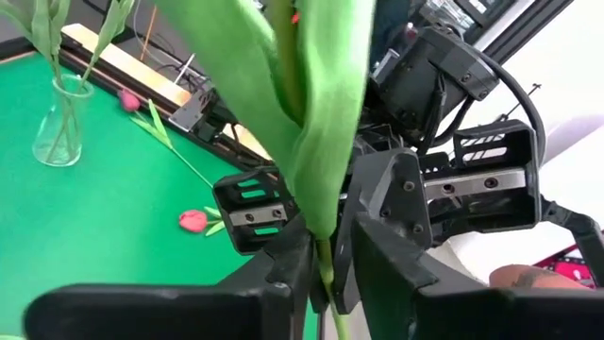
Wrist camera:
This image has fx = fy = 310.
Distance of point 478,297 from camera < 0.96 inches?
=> No.
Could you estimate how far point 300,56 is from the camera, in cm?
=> Depth: 8.4 centimeters.
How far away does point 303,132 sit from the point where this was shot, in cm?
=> Approximately 9.1 centimeters.
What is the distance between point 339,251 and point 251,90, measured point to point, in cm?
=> Close to 7.1 centimeters.
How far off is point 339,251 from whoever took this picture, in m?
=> Close to 0.122 meters.
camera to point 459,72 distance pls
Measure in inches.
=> Point 459,72 sits about 8.2 inches away.
